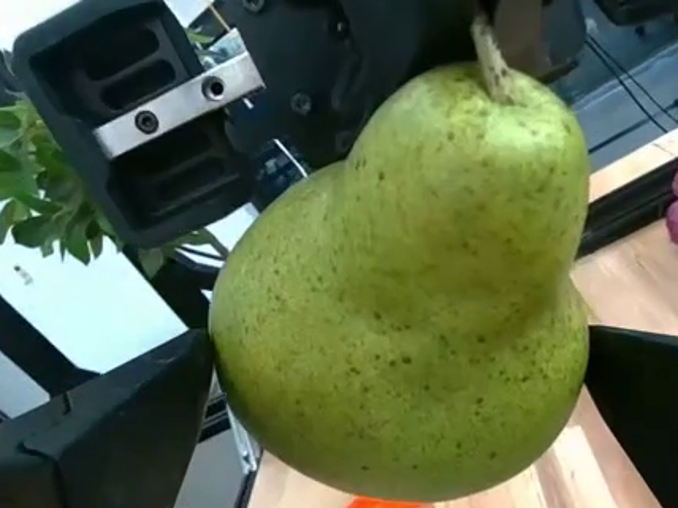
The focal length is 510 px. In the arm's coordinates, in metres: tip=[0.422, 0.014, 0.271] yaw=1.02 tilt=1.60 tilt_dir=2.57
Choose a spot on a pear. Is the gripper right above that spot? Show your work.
Pear: at (412, 291)
Spot straight below the gripper: (400, 346)
Error right in the picture: about 0.011 m
Error up in the picture: about -0.021 m, ignoring height (the point only appears above the landing spot because of the viewpoint)
Picture right, in the arm's axes = (cos(yaw), sin(yaw)) = (cos(1.02), sin(1.02)) = (0.523, 0.852)
Picture up, in the arm's axes = (-sin(yaw), cos(yaw)) = (-0.852, 0.523)
Move = error right * picture right + error up * picture up = 0.011 * (0.523, 0.852) + (-0.021) * (-0.852, 0.523) = (0.024, -0.002) m
Goal = tip + move = (0.422, 0.014) + (0.024, -0.002) = (0.446, 0.012) m
Distance to move = sqrt(0.024^2 + (-0.002)^2) = 0.024 m
Lined up (within 0.02 m)? 0.024 >= 0.02, so no
